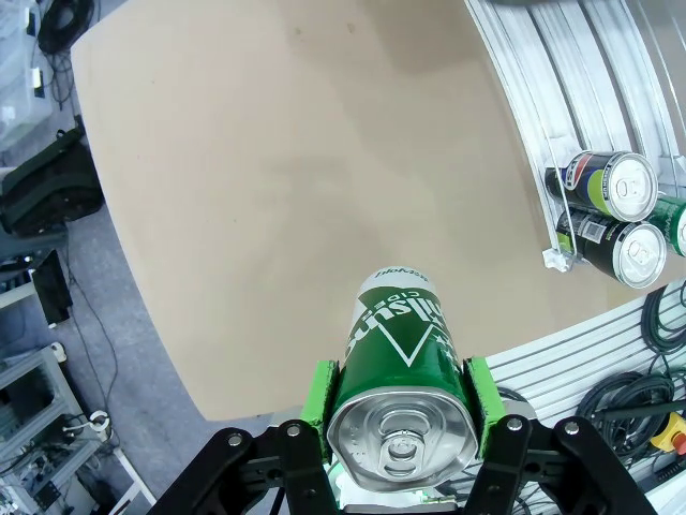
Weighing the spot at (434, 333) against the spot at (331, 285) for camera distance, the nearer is the spot at (434, 333).
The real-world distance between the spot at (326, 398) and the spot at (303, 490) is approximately 1.7 inches.
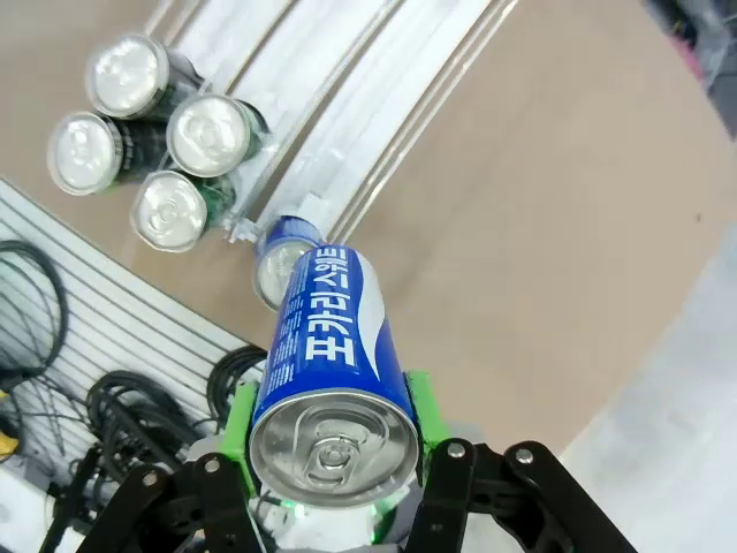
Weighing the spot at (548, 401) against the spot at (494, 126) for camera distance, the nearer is the spot at (494, 126).
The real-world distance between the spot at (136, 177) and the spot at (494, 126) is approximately 12.9 inches.
